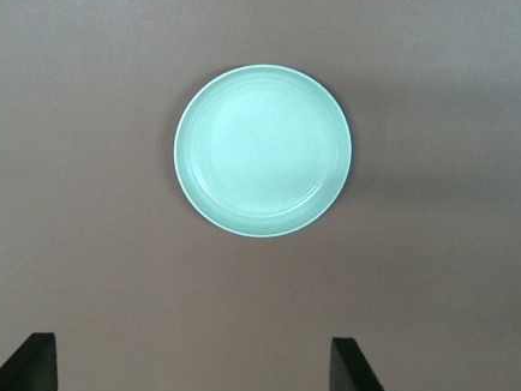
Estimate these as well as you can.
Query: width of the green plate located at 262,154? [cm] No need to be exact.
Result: 20 centimetres
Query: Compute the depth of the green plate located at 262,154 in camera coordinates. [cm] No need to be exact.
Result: Its depth is about 55 centimetres.
